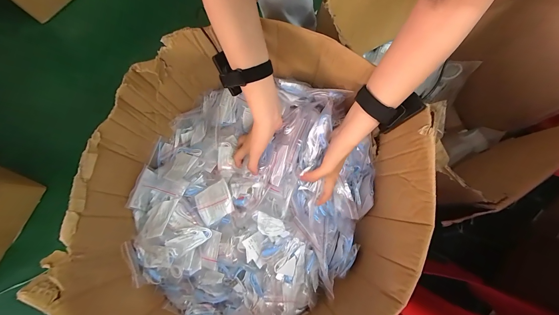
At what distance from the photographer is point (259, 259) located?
43.9cm

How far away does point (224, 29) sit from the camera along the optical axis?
12.94 inches

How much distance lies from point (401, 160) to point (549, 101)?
508mm

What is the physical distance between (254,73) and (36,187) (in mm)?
776

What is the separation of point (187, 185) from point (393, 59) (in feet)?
1.443

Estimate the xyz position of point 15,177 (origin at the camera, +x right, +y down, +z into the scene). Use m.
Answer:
(-0.711, 0.054, 0.645)

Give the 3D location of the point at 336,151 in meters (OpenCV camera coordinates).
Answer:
(0.091, -0.010, 0.385)

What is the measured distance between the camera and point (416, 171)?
37.2 cm

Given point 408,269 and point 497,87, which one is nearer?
point 408,269

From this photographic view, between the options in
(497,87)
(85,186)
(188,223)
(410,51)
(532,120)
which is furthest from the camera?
(497,87)

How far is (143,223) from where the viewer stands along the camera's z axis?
505 millimetres

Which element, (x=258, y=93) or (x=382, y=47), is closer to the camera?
(x=258, y=93)

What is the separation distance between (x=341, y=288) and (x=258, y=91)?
365 millimetres

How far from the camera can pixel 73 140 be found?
46.98 inches

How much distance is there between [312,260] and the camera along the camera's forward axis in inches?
17.39

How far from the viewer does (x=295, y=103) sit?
46.7cm

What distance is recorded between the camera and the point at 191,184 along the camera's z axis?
20.04 inches

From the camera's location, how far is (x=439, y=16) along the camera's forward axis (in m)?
0.273

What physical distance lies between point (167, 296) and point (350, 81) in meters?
0.538

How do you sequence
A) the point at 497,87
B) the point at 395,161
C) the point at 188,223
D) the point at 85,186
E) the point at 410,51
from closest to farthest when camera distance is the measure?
the point at 410,51, the point at 85,186, the point at 395,161, the point at 188,223, the point at 497,87

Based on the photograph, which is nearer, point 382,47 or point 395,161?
point 395,161

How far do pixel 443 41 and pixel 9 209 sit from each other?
3.360 feet

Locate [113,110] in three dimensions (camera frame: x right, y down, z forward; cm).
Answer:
(-26.8, -7.5, 38.8)
